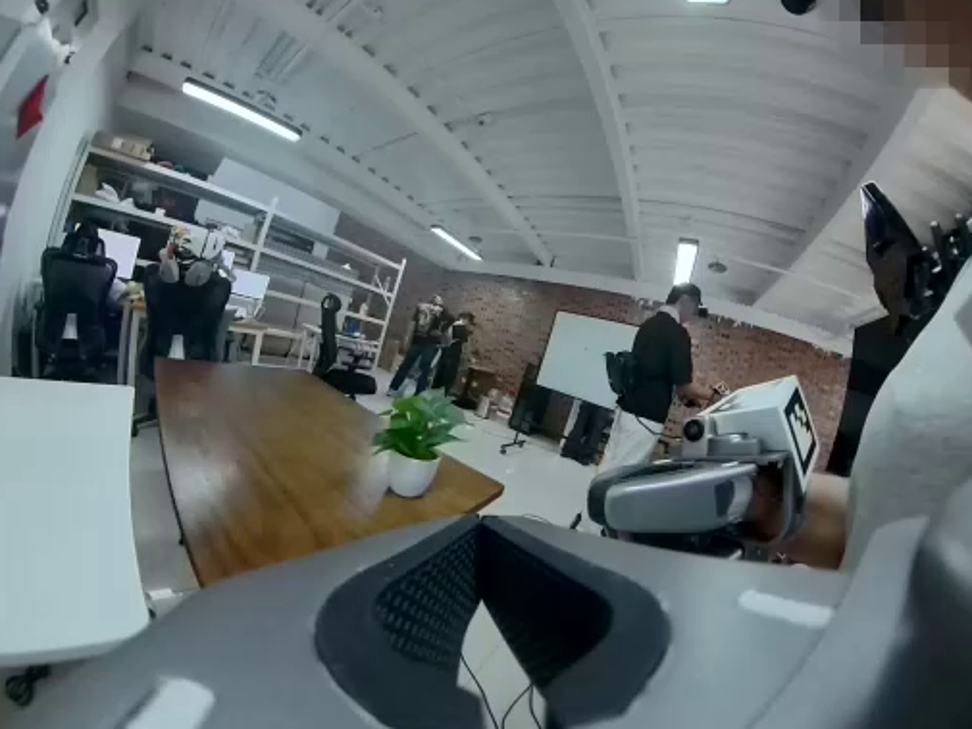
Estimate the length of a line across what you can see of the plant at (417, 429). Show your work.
Real size ~ 12.2 cm
Edges: (413, 459), (424, 392)
Size in pixels = sqrt((424 - 413)**2 + (459 - 392)**2) = 68 px
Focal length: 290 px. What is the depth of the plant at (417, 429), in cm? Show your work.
Depth = focal length * real size / size in pixels = 290 * 12.2 / 68 = 52.0 cm
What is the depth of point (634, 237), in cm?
282.8
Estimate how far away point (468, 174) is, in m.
2.641
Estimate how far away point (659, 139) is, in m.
1.629
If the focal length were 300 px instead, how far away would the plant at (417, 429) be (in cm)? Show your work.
Depth = focal length * real size / size in pixels = 300 * 12.2 / 68 = 53.8 cm
